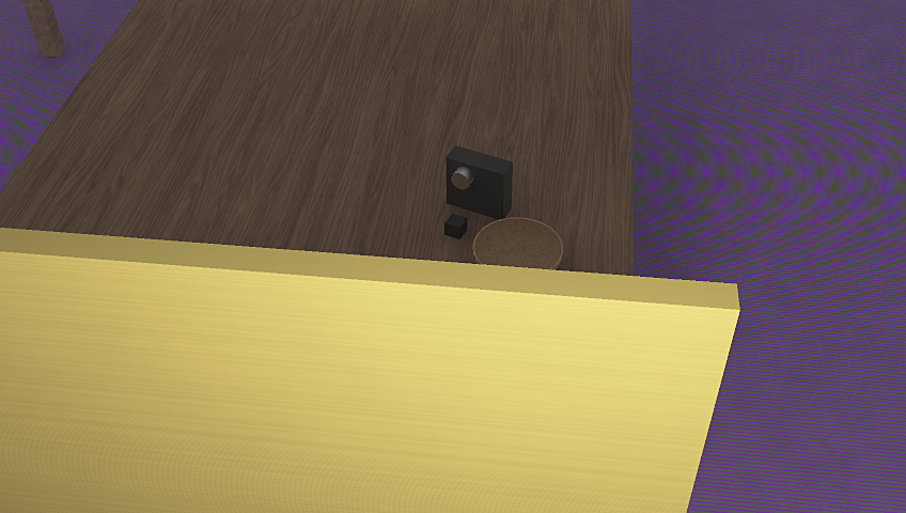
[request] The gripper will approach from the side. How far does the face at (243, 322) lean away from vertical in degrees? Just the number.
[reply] 0
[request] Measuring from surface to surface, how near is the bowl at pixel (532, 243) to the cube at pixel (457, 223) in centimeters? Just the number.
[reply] 3.5
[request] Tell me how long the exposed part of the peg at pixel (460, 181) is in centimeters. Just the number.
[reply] 1.4
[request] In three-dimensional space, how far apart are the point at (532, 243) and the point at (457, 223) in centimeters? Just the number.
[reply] 9.0
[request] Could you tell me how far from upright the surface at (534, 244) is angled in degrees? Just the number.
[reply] 45
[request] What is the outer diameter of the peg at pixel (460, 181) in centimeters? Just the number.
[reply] 2.3
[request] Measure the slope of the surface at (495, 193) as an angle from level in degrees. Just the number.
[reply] 90
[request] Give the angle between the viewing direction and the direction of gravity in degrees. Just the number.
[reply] 47
